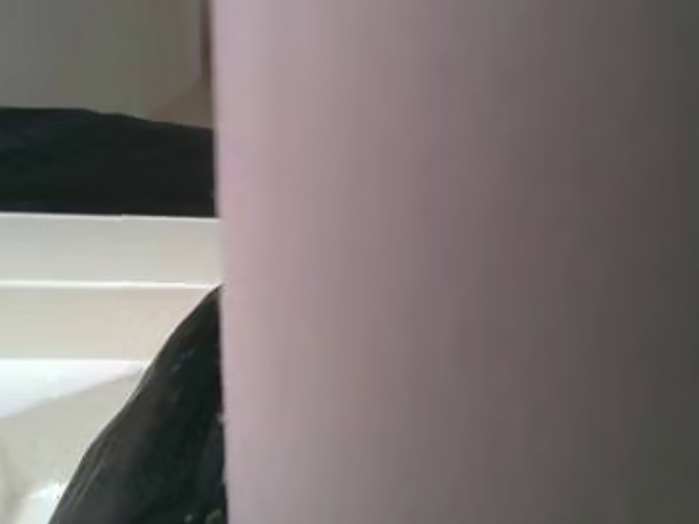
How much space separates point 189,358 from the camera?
7.7 centimetres

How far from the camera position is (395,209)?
0.194 feet

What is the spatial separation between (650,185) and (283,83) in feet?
0.09

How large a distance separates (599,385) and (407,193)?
0.067 feet

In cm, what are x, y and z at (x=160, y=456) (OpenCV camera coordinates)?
(-1.6, 1.6, 6.8)

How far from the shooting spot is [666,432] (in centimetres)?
6.1

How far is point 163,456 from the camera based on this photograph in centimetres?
6.8

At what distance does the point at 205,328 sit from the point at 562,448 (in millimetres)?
36

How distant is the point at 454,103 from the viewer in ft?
0.18

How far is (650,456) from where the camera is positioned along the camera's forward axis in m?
0.06

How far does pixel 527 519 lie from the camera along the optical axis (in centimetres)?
6.5

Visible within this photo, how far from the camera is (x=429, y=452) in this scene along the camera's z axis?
6.4cm

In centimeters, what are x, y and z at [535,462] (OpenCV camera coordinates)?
(1.4, 1.5, 6.3)

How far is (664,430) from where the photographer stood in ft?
0.20

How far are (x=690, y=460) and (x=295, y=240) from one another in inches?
1.37

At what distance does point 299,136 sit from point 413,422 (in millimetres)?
24

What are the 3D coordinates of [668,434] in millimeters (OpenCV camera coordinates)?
(24, 13, 61)
